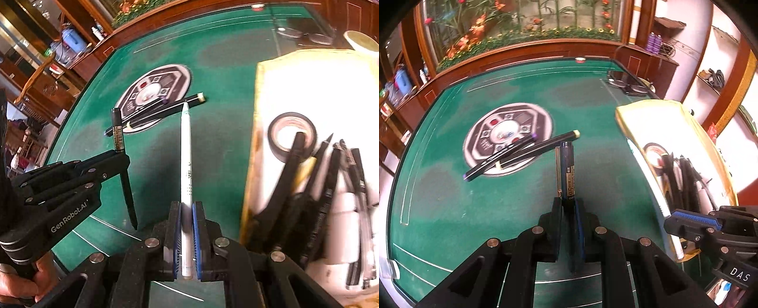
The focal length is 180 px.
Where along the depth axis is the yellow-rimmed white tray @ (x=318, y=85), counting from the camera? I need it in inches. 7.2 inches
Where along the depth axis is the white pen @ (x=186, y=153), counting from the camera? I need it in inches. 5.4 inches
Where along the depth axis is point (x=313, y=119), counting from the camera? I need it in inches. 6.9 inches
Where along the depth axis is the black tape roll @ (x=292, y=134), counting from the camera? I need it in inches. 7.0 inches
